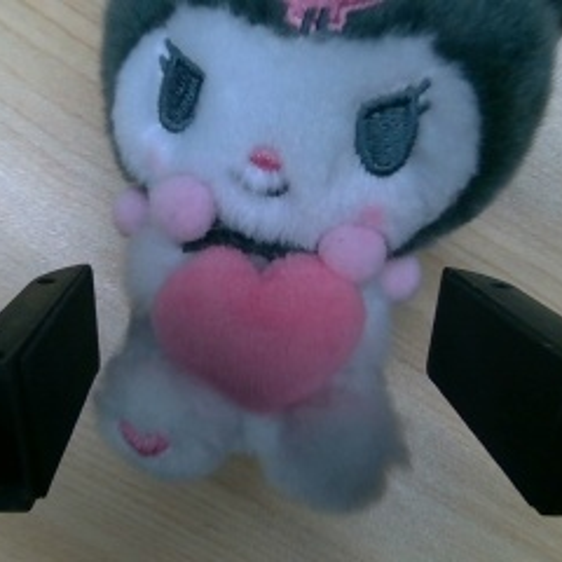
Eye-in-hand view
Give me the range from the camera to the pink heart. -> approximately 73 millimeters
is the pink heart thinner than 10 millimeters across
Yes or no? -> no
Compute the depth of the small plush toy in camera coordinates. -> approximately 70 millimeters
